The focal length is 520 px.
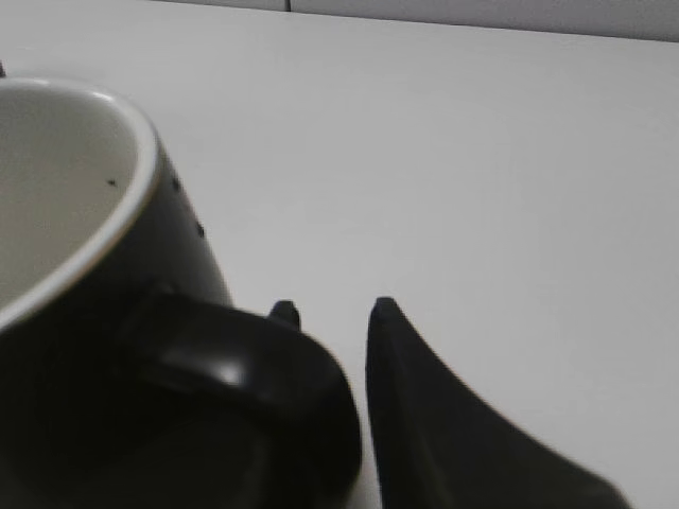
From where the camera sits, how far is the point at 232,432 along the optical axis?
0.070m

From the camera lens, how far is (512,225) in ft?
0.619

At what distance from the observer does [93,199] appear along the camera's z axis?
0.113 metres

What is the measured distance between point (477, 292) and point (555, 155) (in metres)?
0.086

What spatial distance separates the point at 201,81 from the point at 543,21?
208 mm

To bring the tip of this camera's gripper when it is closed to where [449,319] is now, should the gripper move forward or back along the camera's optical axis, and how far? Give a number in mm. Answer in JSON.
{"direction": "forward", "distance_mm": 38}

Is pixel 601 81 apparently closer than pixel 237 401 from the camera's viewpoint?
No

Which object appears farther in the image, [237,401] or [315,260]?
[315,260]

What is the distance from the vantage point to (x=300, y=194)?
0.207 m

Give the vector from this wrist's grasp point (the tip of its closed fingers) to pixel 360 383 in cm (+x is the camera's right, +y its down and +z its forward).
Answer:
(0.6, 1.6, 2.3)

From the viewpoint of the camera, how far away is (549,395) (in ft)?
0.457

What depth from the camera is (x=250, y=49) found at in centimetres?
31.4

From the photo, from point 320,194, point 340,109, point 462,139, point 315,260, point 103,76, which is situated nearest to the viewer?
point 315,260

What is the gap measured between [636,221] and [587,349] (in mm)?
64

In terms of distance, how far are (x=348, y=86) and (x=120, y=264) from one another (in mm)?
226

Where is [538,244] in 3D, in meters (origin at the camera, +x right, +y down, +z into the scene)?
(0.068, 0.003, 0.181)

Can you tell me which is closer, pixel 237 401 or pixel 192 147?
pixel 237 401

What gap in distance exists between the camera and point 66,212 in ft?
0.381

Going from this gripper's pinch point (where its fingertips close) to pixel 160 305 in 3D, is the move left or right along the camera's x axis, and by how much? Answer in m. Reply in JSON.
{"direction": "left", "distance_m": 0.024}

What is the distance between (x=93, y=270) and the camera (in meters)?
0.062

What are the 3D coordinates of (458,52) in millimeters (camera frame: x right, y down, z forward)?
(66, -104, 296)

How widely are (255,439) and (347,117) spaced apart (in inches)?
7.82

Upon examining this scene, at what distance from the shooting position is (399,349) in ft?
0.331

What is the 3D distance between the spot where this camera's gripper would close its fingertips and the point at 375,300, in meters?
0.046

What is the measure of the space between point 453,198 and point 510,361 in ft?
0.241

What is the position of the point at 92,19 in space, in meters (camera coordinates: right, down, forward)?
(-0.172, -0.149, 0.363)

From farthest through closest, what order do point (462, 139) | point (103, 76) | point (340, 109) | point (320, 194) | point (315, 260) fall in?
point (103, 76) → point (340, 109) → point (462, 139) → point (320, 194) → point (315, 260)
